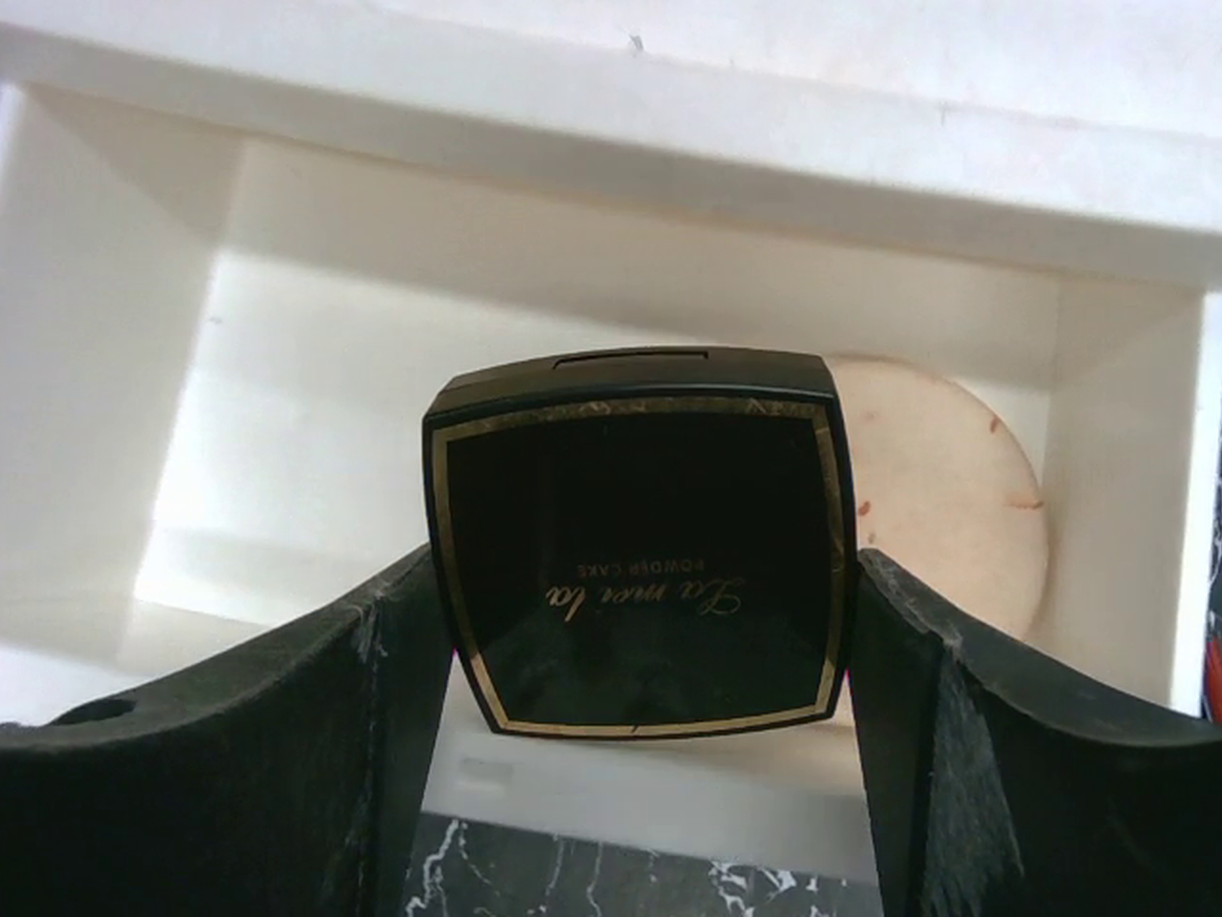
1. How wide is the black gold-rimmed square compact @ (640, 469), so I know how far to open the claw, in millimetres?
~64 millimetres
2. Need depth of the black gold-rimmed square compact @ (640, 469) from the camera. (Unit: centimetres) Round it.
~12 centimetres
